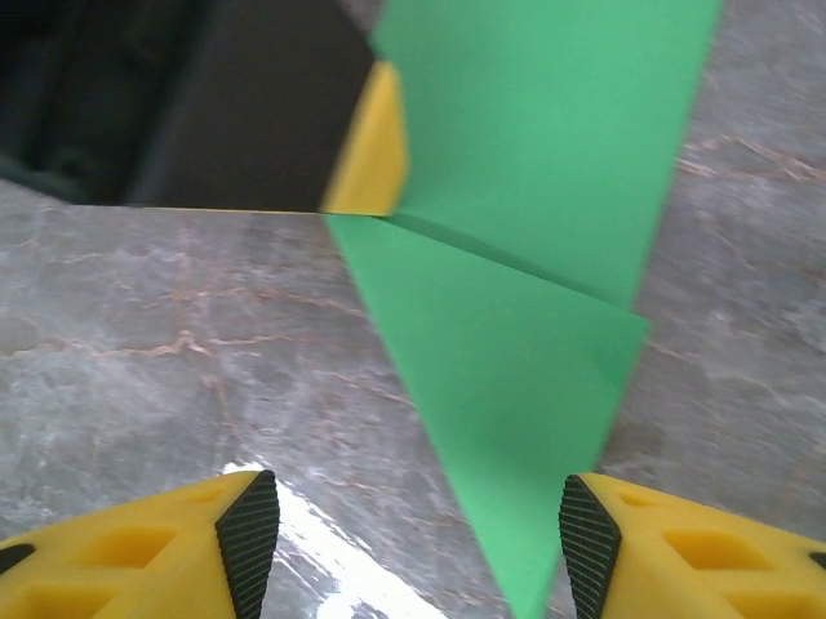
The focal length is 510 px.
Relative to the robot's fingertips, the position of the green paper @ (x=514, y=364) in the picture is higher.
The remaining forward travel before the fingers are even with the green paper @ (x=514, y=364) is 5cm.
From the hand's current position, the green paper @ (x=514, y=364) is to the right.
